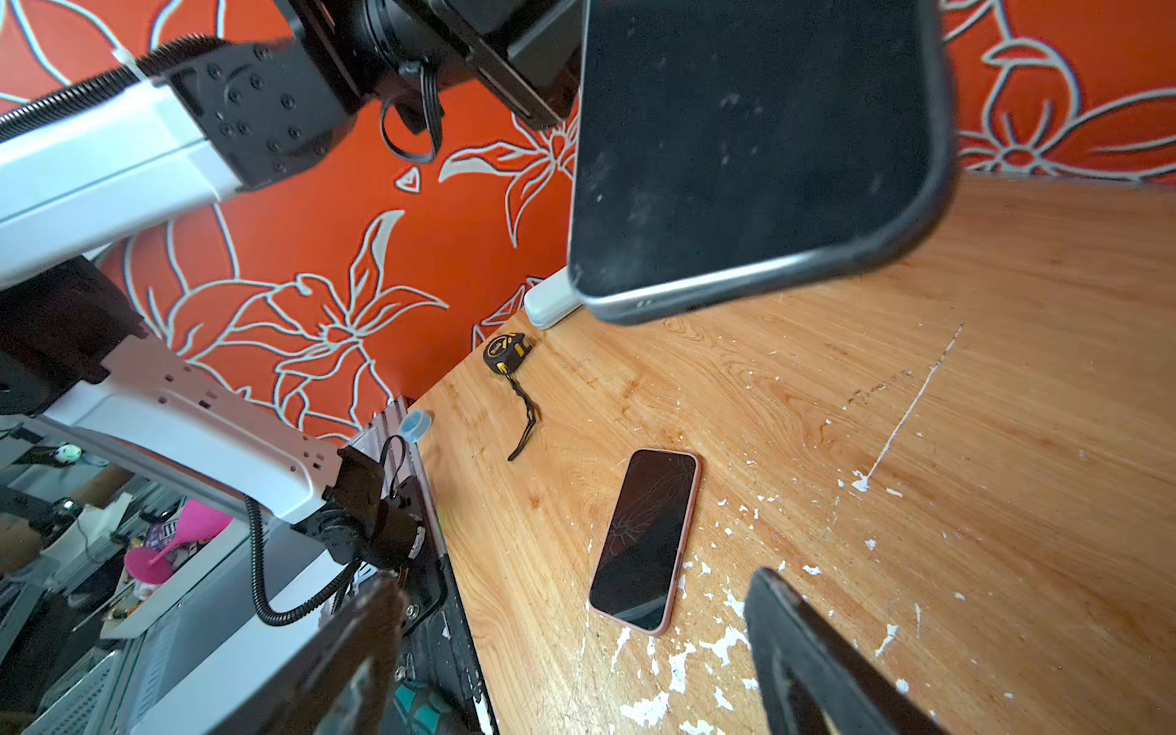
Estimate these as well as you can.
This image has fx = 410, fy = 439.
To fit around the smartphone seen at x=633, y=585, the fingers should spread 7 cm.
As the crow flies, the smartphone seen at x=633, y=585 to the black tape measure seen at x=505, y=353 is 37 cm.
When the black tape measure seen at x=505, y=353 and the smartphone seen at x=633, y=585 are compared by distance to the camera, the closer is the smartphone.
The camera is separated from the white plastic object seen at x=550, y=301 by 65 cm.
